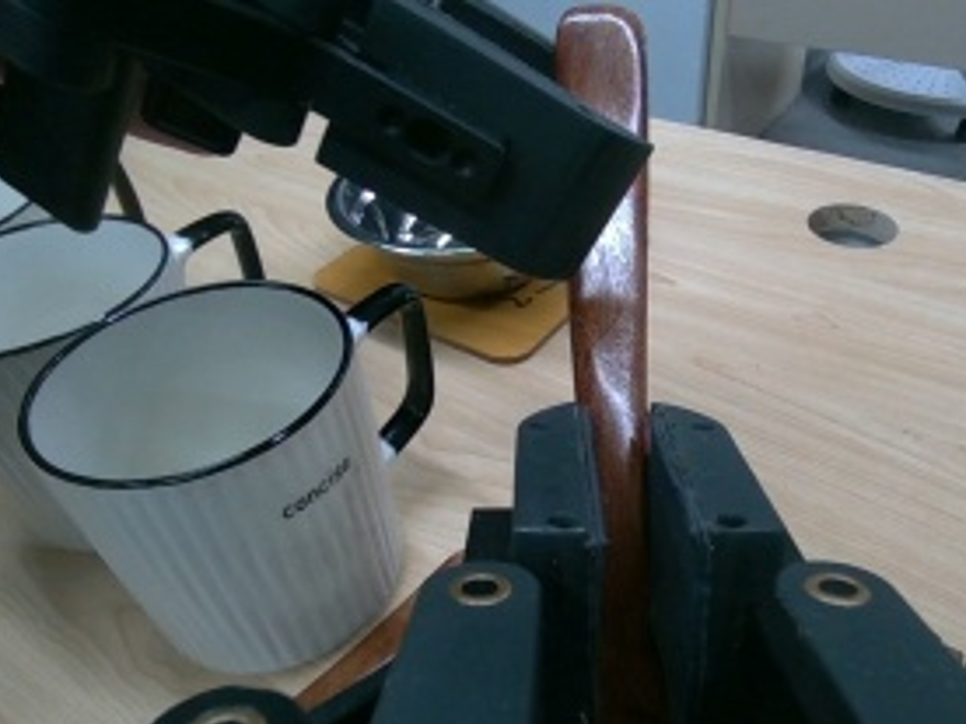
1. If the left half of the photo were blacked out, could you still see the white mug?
no
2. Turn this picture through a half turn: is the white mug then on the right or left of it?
right
